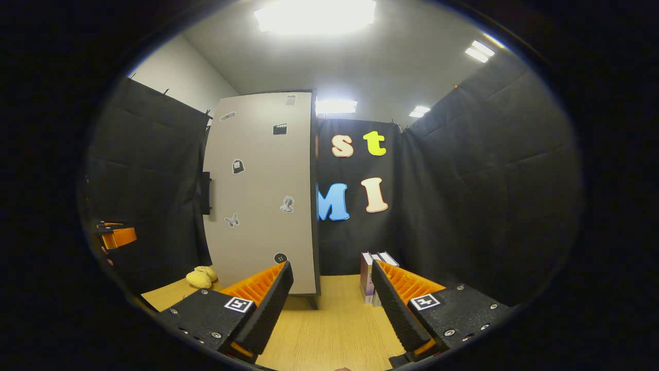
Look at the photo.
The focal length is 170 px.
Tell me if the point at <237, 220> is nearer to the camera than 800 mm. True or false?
true
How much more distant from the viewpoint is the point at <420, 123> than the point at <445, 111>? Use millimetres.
319
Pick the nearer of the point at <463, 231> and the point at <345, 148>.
point at <463, 231>
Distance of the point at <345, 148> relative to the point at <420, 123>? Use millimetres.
665
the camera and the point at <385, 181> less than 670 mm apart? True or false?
false
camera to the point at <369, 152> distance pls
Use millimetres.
1325
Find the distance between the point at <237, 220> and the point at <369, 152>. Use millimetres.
1182
